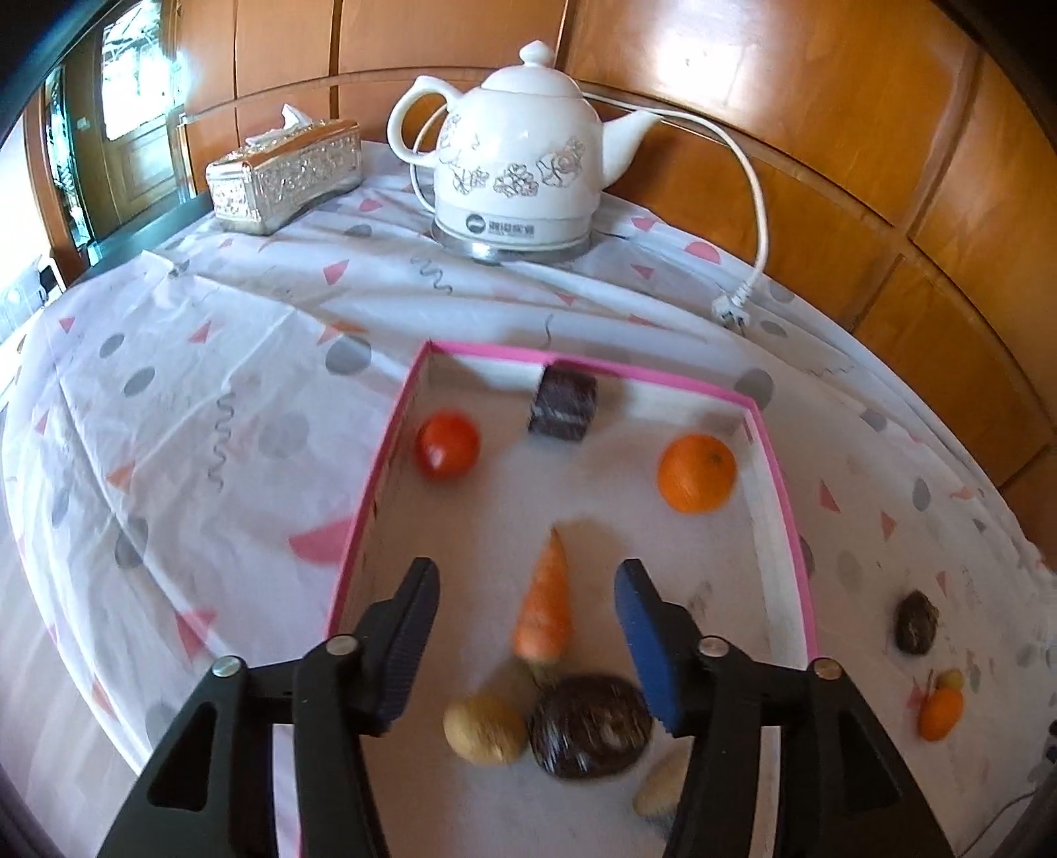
If the image is given a quarter turn clockwise, would the large orange seen at (699, 468) end up below or above the white kettle seen at (522, 162)? Answer: below
The cloth seen at (203, 400) would fall on which page of a book spread, right or left, if the image is printed as-is? Answer: left
If the large orange seen at (699, 468) were pushed directly toward the centre of the photo, which way would it move in the image, right or left? Answer: left
